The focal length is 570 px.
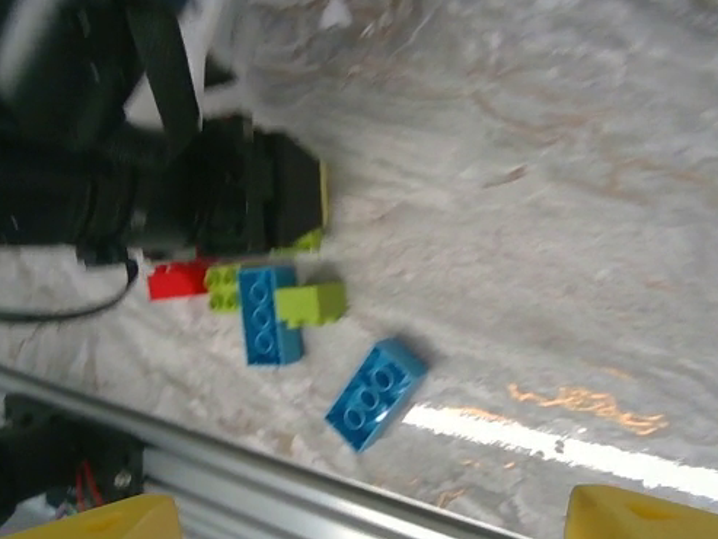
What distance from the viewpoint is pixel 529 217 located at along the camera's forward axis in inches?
11.72

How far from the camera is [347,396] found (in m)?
0.342

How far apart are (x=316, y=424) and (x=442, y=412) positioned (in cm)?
9.3

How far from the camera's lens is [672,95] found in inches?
10.28

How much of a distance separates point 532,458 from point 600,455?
36 millimetres

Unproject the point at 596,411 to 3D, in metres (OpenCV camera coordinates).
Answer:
(0.121, 0.073, 0.284)

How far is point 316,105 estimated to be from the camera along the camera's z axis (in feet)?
1.190

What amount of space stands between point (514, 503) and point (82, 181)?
0.879 feet

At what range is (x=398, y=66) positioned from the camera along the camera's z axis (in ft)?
1.088

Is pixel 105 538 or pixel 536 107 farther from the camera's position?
pixel 536 107

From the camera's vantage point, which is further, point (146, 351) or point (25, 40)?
point (146, 351)

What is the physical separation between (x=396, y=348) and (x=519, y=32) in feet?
0.593

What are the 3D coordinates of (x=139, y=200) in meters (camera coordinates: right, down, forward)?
(-0.088, -0.028, 0.231)

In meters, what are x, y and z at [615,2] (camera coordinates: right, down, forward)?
(0.121, -0.126, 0.272)

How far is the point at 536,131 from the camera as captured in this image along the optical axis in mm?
294

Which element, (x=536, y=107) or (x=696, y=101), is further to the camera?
(x=536, y=107)

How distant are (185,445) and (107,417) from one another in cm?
9.8

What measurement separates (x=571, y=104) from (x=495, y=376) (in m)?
0.147

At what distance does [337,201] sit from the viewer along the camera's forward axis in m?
0.359

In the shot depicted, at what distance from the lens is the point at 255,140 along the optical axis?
27.2 cm

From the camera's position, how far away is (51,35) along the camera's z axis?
15.8 cm

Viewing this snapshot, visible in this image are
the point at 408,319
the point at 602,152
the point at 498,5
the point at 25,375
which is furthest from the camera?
the point at 25,375

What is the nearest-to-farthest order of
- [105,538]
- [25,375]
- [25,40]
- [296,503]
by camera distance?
1. [105,538]
2. [25,40]
3. [296,503]
4. [25,375]
